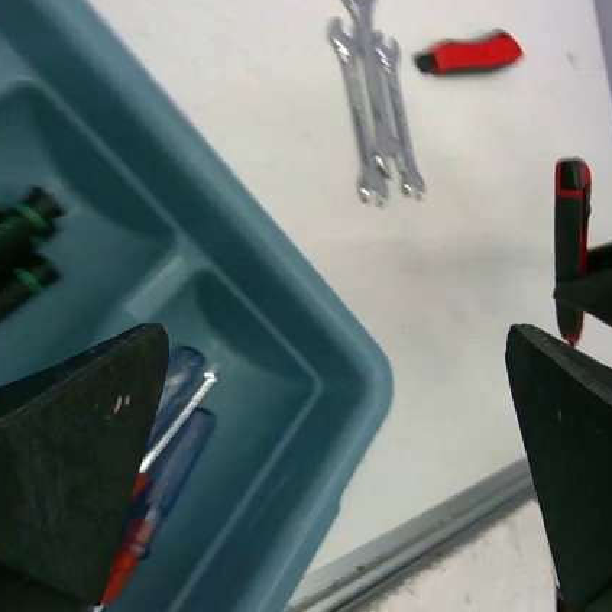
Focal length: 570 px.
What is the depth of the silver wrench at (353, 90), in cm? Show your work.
Physical size ≈ 15.5 cm
Edges: (339, 18), (376, 204)
Size in pixels = √((376 − 339)² + (204 − 18)²) = 190 px
Distance from the camera = focal length × physical size ÷ size in pixels = 570 × 15.5 ÷ 190 = 46.5 cm
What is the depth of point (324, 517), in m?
0.285
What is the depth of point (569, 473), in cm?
10.7
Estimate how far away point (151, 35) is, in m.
0.353
